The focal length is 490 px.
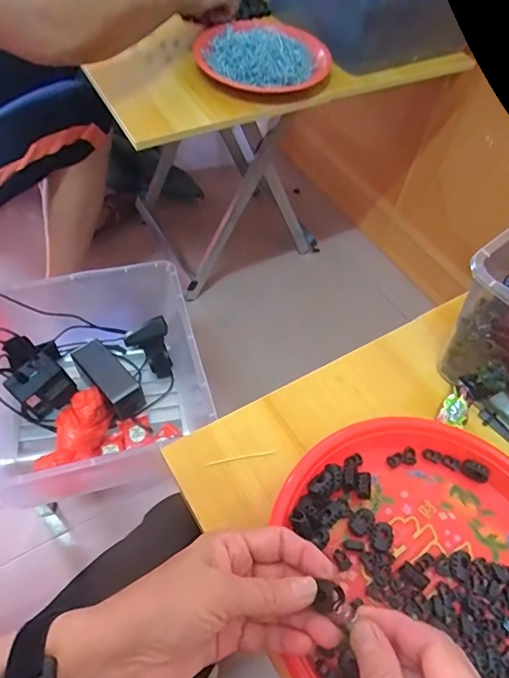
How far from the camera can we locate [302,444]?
1.431ft

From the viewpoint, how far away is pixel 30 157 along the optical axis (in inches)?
30.21

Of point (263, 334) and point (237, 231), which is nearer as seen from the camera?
point (263, 334)

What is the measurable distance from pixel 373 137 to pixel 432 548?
1.316 metres

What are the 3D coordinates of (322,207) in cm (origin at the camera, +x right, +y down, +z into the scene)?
(22.6, -43.7, 163.4)

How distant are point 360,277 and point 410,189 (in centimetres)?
26.8

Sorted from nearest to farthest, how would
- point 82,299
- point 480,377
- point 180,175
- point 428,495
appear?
point 428,495 → point 480,377 → point 82,299 → point 180,175

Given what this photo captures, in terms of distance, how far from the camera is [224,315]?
1.274 meters

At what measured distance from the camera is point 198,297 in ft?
3.995

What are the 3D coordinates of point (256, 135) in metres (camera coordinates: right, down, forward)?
(0.004, -0.394, 0.949)

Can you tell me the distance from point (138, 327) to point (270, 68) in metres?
0.438

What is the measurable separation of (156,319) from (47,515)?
404mm

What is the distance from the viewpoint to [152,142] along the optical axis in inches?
24.98

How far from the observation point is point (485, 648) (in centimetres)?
34.4

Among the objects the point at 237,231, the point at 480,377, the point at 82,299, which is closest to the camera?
the point at 480,377

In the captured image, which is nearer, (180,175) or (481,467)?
(481,467)

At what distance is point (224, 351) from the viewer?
4.241ft

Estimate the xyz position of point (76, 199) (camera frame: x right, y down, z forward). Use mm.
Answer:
(-338, -264, 930)

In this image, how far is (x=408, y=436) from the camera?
1.418 feet

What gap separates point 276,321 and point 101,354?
0.639 meters

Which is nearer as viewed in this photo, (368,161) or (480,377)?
(480,377)

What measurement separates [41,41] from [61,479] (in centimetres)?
48.4

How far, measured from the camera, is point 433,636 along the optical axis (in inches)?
9.55
